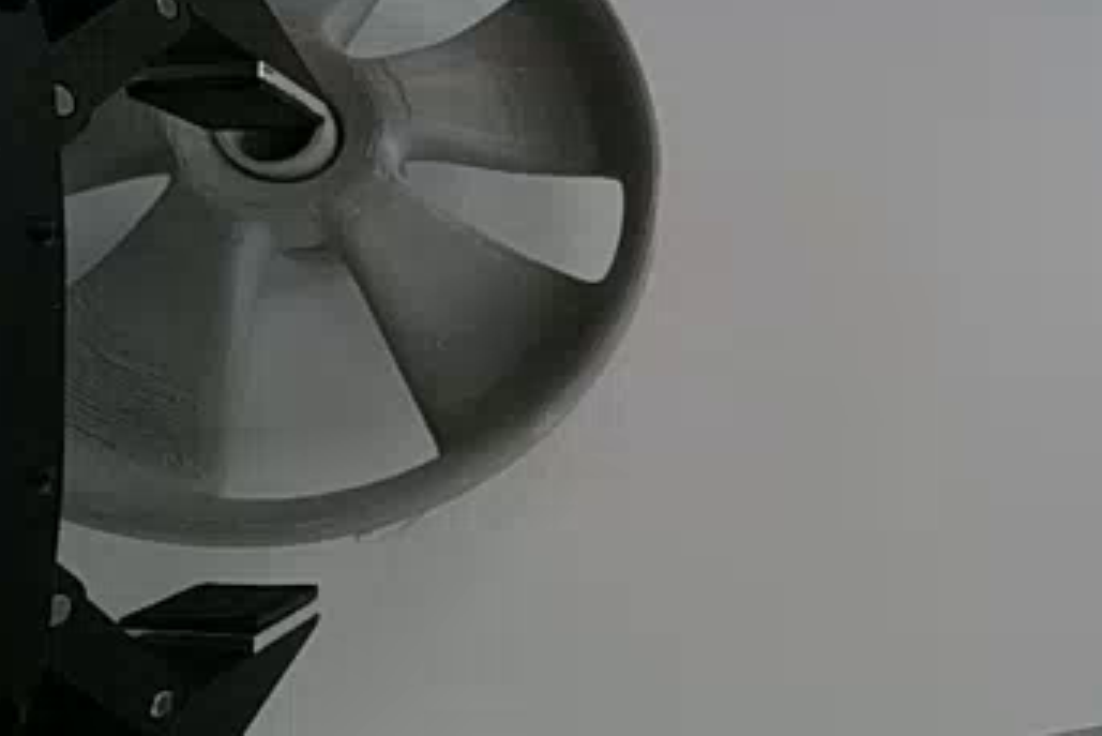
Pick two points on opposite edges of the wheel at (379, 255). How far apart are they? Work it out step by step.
Physical span ~ 18.2 cm
Edges: (110, 255), (647, 255)
Span in pixels = 647 - 110 = 537 px
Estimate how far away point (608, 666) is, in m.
0.329
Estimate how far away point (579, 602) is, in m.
0.332
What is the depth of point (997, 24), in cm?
42.2
